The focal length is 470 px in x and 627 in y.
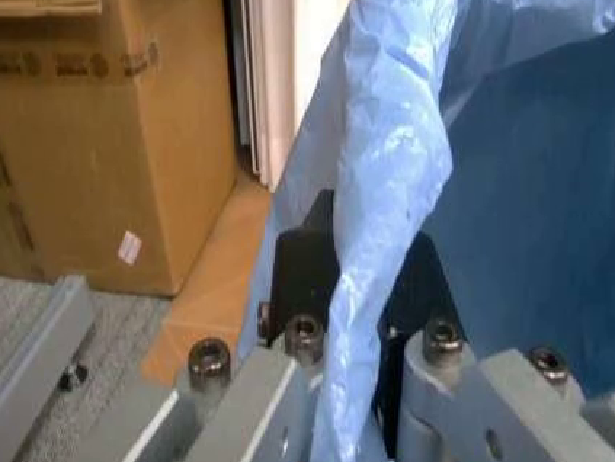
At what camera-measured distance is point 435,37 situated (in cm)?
10.5

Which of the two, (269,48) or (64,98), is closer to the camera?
(64,98)

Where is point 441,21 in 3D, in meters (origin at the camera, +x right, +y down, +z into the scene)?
(0.031, -0.036, 0.106)

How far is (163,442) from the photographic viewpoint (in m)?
0.08

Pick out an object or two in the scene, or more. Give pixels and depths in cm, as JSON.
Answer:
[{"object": "crinkly light-blue bag", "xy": [544, 160], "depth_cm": 20.2}]

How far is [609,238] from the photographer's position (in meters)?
0.21

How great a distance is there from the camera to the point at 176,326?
0.76m

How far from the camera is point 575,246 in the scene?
0.22 m

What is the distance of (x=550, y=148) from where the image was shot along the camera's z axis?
0.20 m

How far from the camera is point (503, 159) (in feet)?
0.66

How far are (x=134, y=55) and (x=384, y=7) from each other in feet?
2.00

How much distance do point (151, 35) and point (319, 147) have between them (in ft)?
1.98

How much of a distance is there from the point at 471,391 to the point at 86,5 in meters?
0.62

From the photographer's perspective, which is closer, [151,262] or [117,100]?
[117,100]

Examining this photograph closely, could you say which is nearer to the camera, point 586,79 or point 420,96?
point 420,96

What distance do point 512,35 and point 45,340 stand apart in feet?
2.14

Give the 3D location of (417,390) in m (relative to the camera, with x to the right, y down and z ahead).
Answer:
(0.021, 0.022, 0.087)

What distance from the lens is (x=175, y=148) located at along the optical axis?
0.76m
